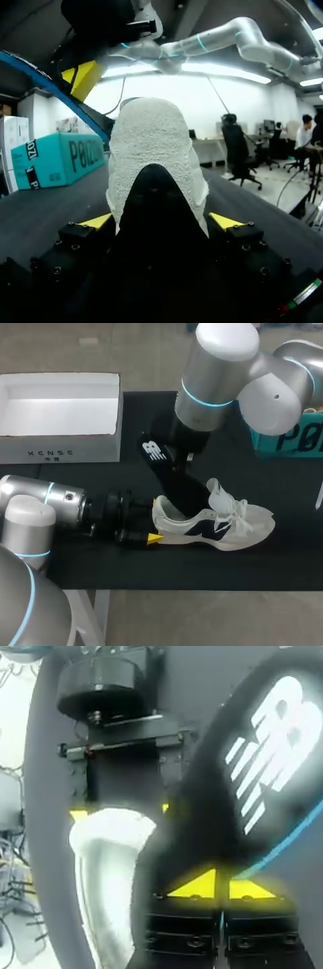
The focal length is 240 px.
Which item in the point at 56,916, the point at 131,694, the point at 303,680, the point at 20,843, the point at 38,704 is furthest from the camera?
the point at 20,843

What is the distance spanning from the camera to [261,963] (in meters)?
0.06

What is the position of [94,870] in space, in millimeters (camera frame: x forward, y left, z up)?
(182, 54, -49)

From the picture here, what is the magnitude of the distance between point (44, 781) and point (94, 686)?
176 millimetres

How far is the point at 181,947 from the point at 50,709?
1.079ft

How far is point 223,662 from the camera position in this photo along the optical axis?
27.2cm

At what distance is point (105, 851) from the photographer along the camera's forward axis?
0.564 ft

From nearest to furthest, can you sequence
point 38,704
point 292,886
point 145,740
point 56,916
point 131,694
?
point 131,694 → point 145,740 → point 292,886 → point 56,916 → point 38,704

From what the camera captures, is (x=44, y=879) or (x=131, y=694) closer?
(x=131, y=694)

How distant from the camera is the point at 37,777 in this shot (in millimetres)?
286

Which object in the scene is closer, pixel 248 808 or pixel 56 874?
pixel 248 808

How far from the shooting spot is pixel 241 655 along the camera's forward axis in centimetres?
27.0

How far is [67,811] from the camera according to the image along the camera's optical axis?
27.5 cm

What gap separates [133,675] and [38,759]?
193mm

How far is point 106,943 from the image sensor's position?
181 mm

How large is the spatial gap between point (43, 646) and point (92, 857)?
0.918 ft

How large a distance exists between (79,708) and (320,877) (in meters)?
0.30

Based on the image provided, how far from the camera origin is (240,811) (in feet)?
0.32

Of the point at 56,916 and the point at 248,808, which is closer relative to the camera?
the point at 248,808

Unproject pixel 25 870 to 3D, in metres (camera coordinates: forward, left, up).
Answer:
(0.930, 0.611, -0.280)

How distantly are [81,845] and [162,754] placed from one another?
0.11 m

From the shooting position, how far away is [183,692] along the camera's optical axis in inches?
10.76

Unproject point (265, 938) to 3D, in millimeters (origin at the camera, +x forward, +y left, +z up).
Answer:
(70, -32, -46)
